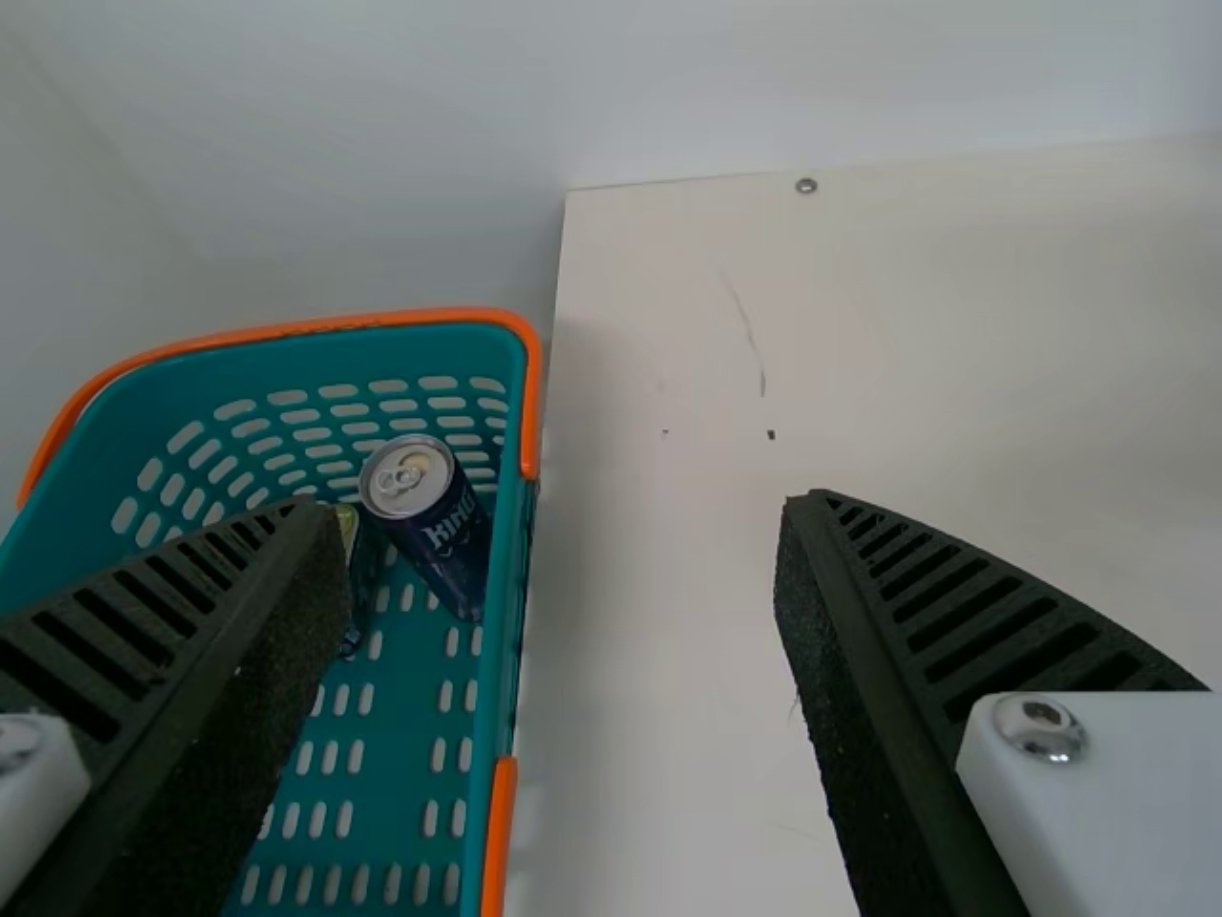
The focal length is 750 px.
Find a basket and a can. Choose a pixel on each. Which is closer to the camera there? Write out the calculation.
Basket: pixel (197, 430), depth ≈ 47.7 cm
Can: pixel (417, 495), depth ≈ 40.4 cm
Compare the depths: 40.4 < 47.7
Closer: can
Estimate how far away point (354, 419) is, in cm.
50.2
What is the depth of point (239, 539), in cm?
10.3
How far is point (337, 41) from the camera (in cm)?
46.1
